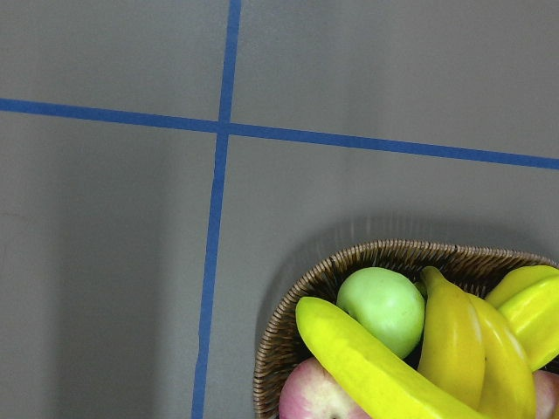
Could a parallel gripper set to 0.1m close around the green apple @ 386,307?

Yes

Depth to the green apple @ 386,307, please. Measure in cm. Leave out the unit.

29.5

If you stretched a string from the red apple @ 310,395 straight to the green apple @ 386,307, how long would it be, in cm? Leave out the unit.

8.3

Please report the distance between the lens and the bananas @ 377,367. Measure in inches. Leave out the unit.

10.2

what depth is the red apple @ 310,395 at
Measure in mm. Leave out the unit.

284

